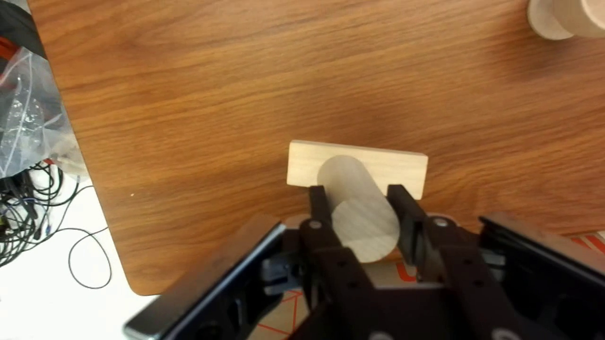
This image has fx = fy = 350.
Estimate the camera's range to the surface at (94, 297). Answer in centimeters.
The camera is 120.6 centimeters from the surface at (94, 297).
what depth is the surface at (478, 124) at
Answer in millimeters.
Roughly 256 millimeters from the viewpoint.
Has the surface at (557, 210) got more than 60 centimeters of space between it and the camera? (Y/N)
N.
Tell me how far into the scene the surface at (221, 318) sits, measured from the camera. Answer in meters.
It's 0.085 meters away.
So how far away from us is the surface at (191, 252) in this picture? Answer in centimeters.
30.8 centimeters from the camera.
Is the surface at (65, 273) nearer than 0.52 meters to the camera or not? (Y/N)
N.
